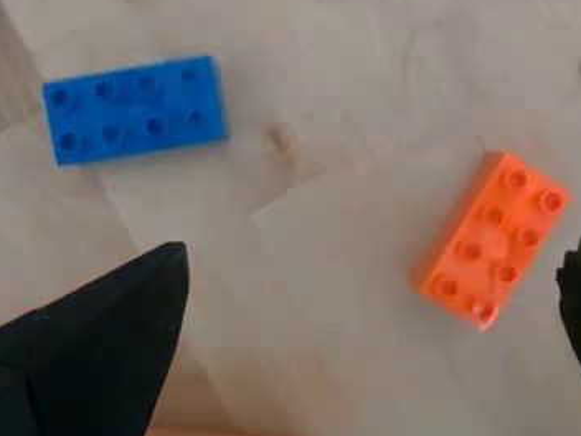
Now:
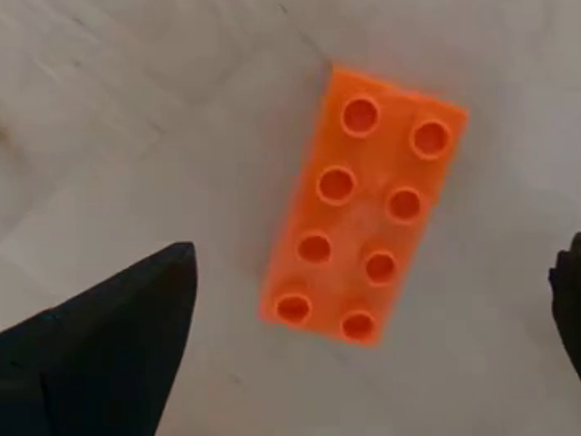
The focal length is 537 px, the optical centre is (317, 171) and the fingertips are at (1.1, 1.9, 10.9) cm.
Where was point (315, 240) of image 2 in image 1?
[473, 247]
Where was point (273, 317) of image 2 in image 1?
[435, 292]
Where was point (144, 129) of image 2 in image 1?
[369, 160]
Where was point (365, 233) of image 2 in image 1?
[503, 249]
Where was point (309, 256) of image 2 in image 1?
[467, 256]
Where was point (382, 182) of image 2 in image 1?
[519, 220]
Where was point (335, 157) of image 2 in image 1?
[497, 199]
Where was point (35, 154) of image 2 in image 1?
[298, 160]
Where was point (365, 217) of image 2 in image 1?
[506, 239]
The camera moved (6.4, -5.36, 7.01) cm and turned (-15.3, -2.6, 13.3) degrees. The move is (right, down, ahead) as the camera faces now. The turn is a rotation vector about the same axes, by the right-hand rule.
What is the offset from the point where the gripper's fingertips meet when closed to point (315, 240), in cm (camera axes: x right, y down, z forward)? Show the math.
In image 1: (473, 247)
Lens distortion: small
Corrected for the turn = (473, 247) rotated by (15.3, 2.6, -13.3) degrees = (498, 62)
Disparity in x = 498 - 315 = 183 px
Pixels from centre = 498 - 317 = 181 px
Depth = (focal length * move right - pixels from centre * move ahead) / disparity = (537 * 6.4 - 181 * 7.01) / 183 = (3436.8 - 1268.81) / 183 = 2167.99 / 183 = 11.8 cm
Right of the camera = (x - centre x) * depth / focal length = (315 - 317) * 11.8 / 537 = 0.0 cm
Down from the camera = (y - centre y) * depth / focal length = (240 - 171) * 11.8 / 537 = 1.5 cm
From the fingertips = (right, down, depth) - fingertips = (0.0, 1.5, 11.8) - (1.1, 1.9, 10.9) = (-1.1, -0.4, 0.9) cm
Is that point where the fingertips would close? maybe
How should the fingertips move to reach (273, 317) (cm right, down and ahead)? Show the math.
In image 1: (435, 292)
Lens distortion: small
Corrected for the turn = (435, 292) rotated by (15.3, 2.6, -13.3) degrees = (467, 115)
Disparity in y = 115 - 317 = -202 px
Pixels from centre = 115 - 171 = -56 px
Depth = (focal length * move down - pixels from centre * move ahead) / disparity = (537 * (-5.36) - (-56) * 7.01) / (-202) = (-2878.32 - (-392.56)) / (-202) = -2485.76 / (-202) = 12.3 cm
Right of the camera = (x - centre x) * depth / focal length = (273 - 317) * 12.3 / 537 = -1.0 cm
Down from the camera = (y - centre y) * depth / focal length = (317 - 171) * 12.3 / 537 = 3.3 cm
From the fingertips = (right, down, depth) - fingertips = (-1.0, 3.3, 12.3) - (1.1, 1.9, 10.9) = (-2.1, 1.4, 1.4) cm
Is that point where the fingertips would close? no
